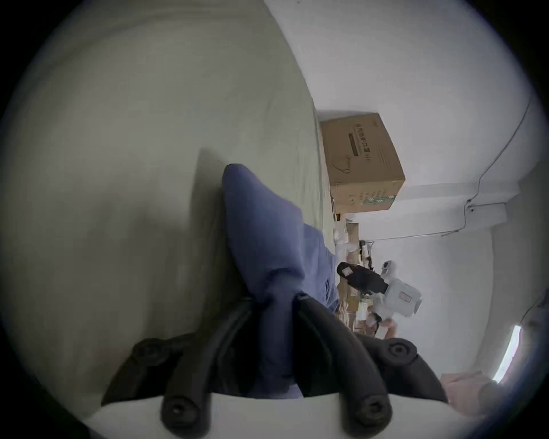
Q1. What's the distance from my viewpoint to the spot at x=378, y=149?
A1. 85.9cm

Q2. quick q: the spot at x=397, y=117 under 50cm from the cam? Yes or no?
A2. no

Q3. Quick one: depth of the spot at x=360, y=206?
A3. 116.4cm

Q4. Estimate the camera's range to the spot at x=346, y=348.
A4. 4.5cm

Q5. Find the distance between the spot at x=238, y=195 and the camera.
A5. 8.7cm

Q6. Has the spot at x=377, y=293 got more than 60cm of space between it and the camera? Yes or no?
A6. no

